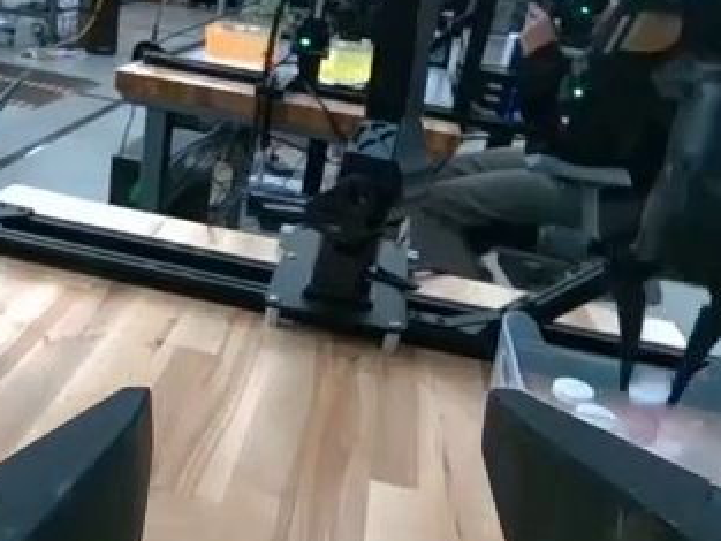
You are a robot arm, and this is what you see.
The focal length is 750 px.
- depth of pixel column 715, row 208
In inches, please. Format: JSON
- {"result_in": 19.5}
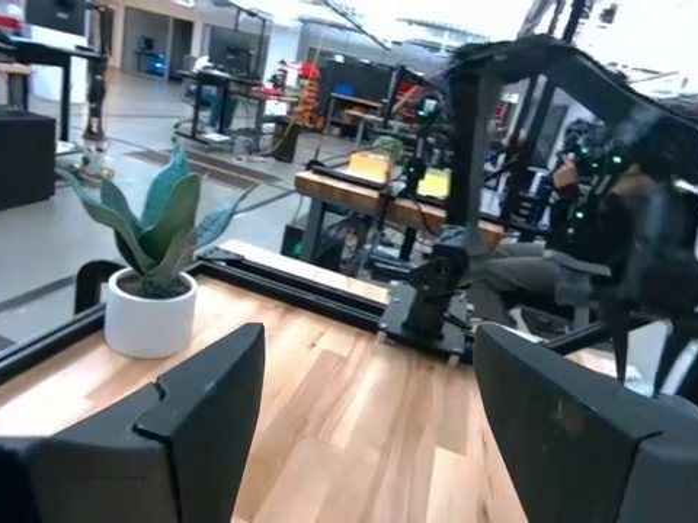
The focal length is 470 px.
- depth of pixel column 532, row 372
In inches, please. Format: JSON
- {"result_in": 3.2}
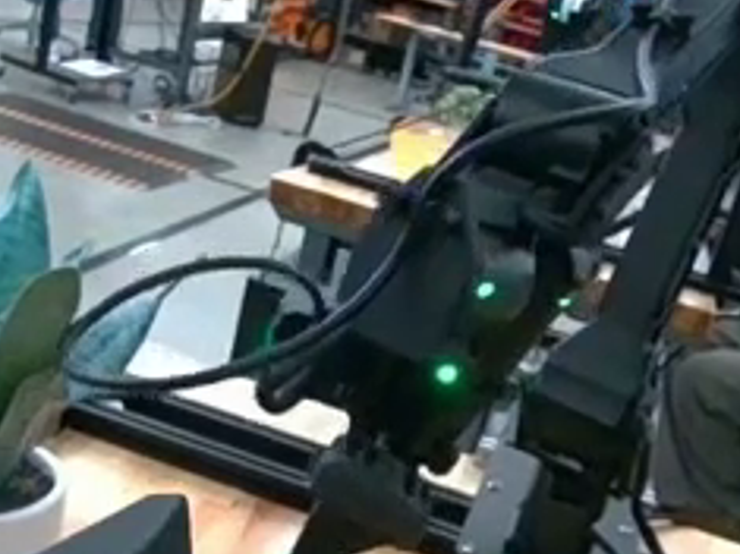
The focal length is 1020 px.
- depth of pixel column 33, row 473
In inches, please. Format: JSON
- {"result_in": 22.3}
